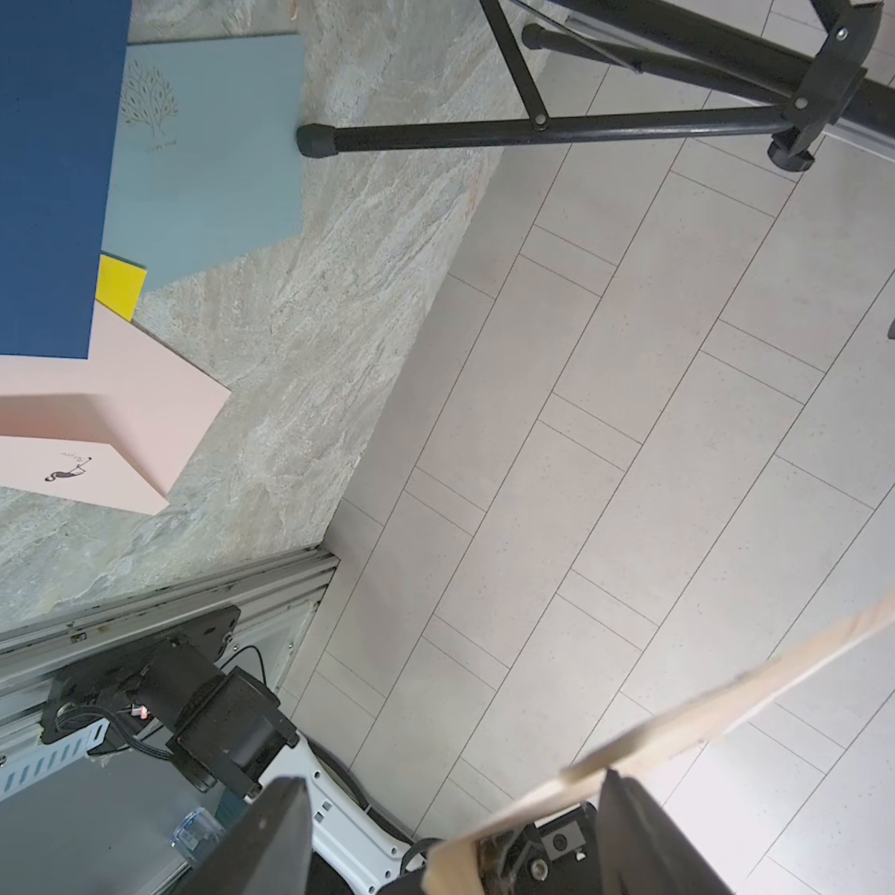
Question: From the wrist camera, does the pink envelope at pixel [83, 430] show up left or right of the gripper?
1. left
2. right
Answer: 1. left

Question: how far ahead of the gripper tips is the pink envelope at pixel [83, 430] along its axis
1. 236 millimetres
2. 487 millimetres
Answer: 1. 236 millimetres

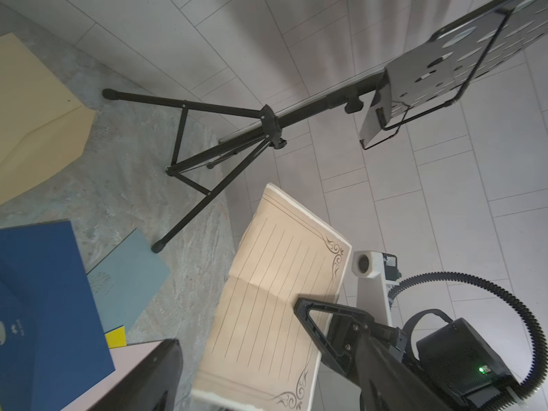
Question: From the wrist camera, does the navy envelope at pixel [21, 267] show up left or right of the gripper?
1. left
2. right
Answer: 1. left

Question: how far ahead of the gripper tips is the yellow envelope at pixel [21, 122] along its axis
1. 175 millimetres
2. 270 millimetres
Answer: 2. 270 millimetres

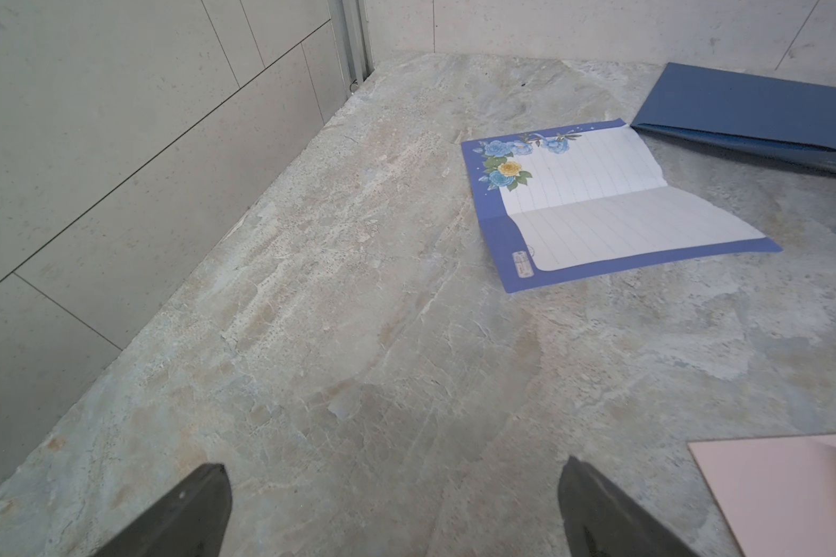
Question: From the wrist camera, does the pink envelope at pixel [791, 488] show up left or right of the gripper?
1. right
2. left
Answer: 1. right

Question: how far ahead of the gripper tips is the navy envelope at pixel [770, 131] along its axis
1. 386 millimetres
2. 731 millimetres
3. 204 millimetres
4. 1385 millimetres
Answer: 3. 204 millimetres

